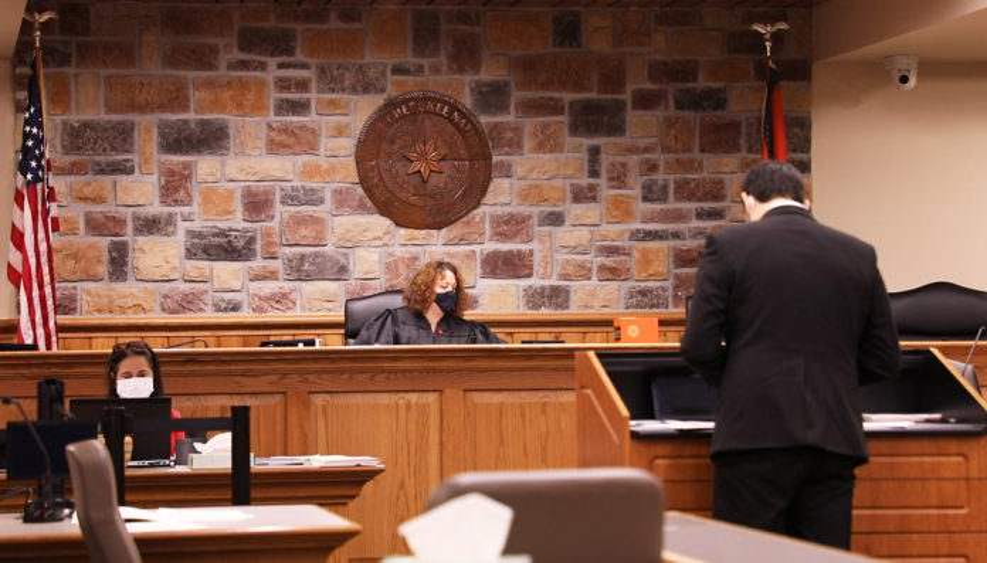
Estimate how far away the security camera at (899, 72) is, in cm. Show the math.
Edge pixels: (902, 54), (902, 89)
Actual size ≈ 22.6 cm
Apparent size = 89 − 54 = 35 px
Focal length ≈ 1560 px
Depth = focal length × actual size / apparent size = 1560 × 22.6 / 35 = 1007.3 cm
